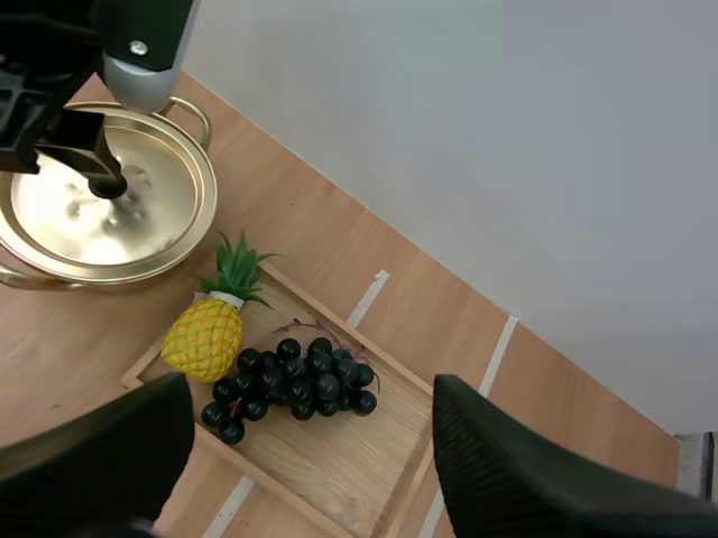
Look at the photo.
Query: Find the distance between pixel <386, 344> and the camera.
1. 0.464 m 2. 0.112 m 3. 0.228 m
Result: 1. 0.464 m
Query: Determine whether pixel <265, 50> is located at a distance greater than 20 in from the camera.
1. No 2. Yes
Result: 1. No
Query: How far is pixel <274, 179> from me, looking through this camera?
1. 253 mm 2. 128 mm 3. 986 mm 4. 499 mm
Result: 4. 499 mm
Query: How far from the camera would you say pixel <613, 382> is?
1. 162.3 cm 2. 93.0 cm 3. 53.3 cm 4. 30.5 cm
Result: 3. 53.3 cm
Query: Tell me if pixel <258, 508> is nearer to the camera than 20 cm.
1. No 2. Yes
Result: 1. No
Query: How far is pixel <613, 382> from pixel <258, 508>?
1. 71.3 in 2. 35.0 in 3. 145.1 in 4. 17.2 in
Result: 4. 17.2 in
